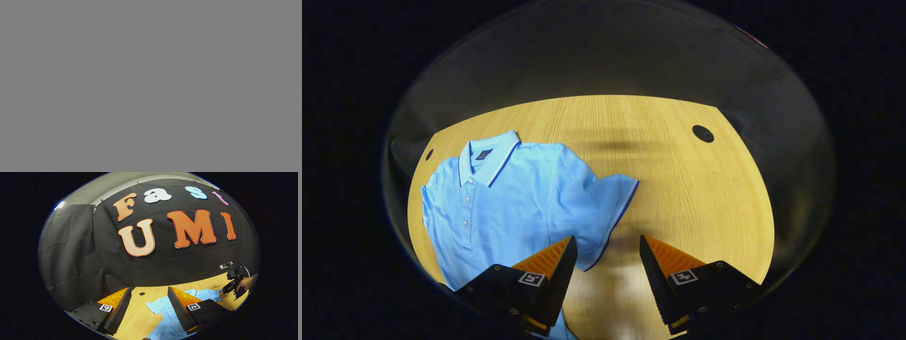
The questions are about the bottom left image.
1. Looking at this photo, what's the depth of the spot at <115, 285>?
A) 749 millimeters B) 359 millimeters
A
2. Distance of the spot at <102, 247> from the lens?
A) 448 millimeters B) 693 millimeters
B
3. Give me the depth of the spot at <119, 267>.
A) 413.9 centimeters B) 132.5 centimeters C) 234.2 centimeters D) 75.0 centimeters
D
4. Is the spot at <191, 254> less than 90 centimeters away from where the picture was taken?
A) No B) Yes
B
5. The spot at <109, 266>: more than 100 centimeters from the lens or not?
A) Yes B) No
B
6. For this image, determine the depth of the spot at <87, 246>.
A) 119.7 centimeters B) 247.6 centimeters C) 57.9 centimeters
C
